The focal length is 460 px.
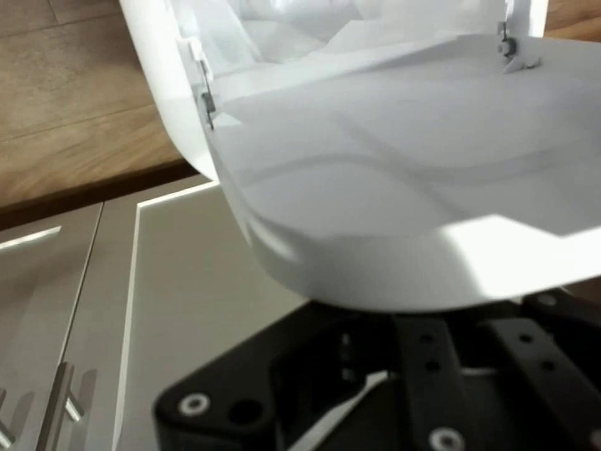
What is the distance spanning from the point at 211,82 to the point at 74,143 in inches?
24.94

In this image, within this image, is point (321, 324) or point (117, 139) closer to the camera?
point (321, 324)

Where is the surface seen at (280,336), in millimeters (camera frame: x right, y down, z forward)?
(-4, 25, 106)

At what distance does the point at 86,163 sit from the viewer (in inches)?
35.20

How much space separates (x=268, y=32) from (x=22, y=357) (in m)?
0.432

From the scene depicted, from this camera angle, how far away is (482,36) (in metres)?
0.390

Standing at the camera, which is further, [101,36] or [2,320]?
[101,36]

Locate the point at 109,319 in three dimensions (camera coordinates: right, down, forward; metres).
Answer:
(-0.195, 0.096, 0.490)

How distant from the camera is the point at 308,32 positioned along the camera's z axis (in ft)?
1.811

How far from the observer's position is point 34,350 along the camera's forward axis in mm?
472

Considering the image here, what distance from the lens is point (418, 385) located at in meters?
0.081

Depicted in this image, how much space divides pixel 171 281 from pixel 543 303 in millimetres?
471

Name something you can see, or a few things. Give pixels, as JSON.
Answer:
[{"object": "pale lid", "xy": [409, 150]}]

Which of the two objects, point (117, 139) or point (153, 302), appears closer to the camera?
point (153, 302)

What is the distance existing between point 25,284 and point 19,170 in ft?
1.180

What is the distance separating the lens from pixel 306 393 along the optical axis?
113 millimetres

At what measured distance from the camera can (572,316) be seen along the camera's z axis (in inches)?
4.32

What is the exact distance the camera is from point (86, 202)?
0.922 meters
